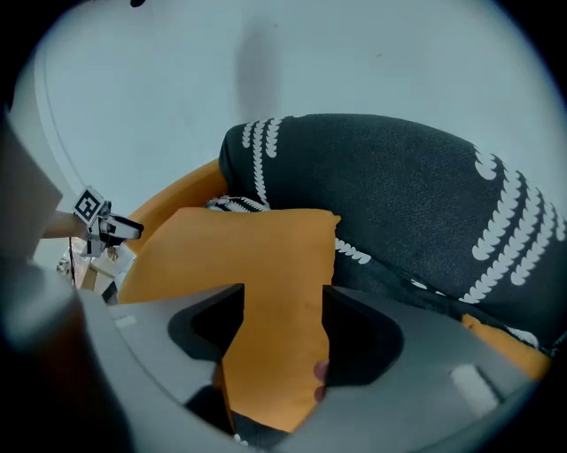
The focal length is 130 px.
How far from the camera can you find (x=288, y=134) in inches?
11.88

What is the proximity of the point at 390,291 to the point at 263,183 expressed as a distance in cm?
45.2

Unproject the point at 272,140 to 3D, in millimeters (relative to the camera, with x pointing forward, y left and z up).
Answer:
(341, 31, 228)

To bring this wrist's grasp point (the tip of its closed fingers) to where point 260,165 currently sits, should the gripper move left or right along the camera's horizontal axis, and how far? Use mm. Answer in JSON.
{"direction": "left", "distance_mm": 69}

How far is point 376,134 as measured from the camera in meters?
0.183

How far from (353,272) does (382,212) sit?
0.436ft

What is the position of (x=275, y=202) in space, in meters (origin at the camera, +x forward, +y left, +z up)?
(0.438, 0.025, 0.064)

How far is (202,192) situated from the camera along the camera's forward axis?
0.522 m

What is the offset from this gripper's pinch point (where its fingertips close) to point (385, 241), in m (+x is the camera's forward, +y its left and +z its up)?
(0.124, -0.213, 0.012)

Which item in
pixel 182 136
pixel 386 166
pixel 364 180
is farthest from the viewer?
pixel 182 136

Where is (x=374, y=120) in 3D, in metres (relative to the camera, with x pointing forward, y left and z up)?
(0.184, -0.168, 0.187)

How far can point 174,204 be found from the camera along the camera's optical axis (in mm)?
463

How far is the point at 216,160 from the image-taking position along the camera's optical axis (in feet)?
1.837

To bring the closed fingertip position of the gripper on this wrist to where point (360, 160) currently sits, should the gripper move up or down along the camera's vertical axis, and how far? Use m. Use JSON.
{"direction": "up", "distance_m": 0.166}

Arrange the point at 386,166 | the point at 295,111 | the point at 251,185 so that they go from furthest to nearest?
the point at 251,185, the point at 295,111, the point at 386,166

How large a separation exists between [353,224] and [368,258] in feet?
0.276

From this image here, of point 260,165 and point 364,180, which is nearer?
point 364,180

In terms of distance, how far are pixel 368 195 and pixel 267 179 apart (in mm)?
295

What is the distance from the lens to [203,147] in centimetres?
83.3

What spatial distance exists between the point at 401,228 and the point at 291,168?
28.4 centimetres

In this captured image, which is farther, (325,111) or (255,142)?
(255,142)

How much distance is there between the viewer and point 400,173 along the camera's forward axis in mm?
172

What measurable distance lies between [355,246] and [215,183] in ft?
1.910

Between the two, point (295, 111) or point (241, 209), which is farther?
point (241, 209)

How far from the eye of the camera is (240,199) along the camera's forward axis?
0.539m

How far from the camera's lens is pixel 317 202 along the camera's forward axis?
0.320m

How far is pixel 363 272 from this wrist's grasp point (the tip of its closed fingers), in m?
0.228
